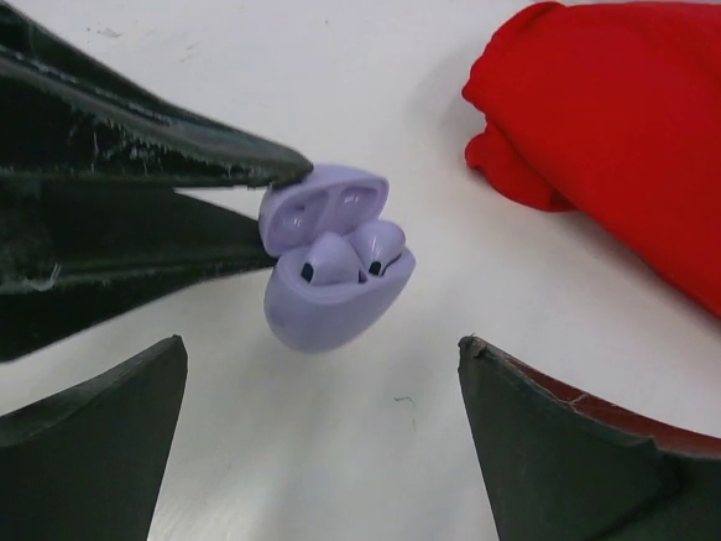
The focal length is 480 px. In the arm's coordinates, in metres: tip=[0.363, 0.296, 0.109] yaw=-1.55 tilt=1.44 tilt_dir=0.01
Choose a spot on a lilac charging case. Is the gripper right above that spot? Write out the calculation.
Lilac charging case: pixel (328, 308)
Spot straight below the gripper: (321, 345)
Error right in the picture ≈ 0.000 m
Error up in the picture ≈ -0.004 m
Picture right, in the arm's axes = (cos(yaw), sin(yaw)) = (cos(-1.55), sin(-1.55)) = (0.021, -1.000)
Picture up, in the arm's axes = (-sin(yaw), cos(yaw)) = (1.000, 0.021)
Move = error right × picture right + error up × picture up = 0.000 × (0.021, -1.000) + (-0.004) × (1.000, 0.021) = (-0.004, 0.000) m
Target = tip + move = (0.363, 0.296) + (-0.004, 0.000) = (0.359, 0.296) m
Distance to move = √((-0.004)² + 0.000²) = 0.004 m
Lined up (within 0.02 m)? 0.004 < 0.02, so yes
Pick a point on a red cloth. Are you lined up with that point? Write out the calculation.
Red cloth: pixel (625, 129)
Spot straight below the gripper: (321, 345)
Error right in the picture ≈ 0.172 m
Error up in the picture ≈ 0.152 m
Picture right, in the arm's axes = (cos(yaw), sin(yaw)) = (cos(-1.55), sin(-1.55)) = (0.021, -1.000)
Picture up, in the arm's axes = (-sin(yaw), cos(yaw)) = (1.000, 0.021)
Move = error right × picture right + error up × picture up = 0.172 × (0.021, -1.000) + 0.152 × (1.000, 0.021) = (0.156, -0.169) m
Target = tip + move = (0.363, 0.296) + (0.156, -0.169) = (0.519, 0.127) m
Distance to move = √(0.156² + (-0.169)²) = 0.230 m
Lined up (within 0.02 m)? 0.230 ≥ 0.02, so no
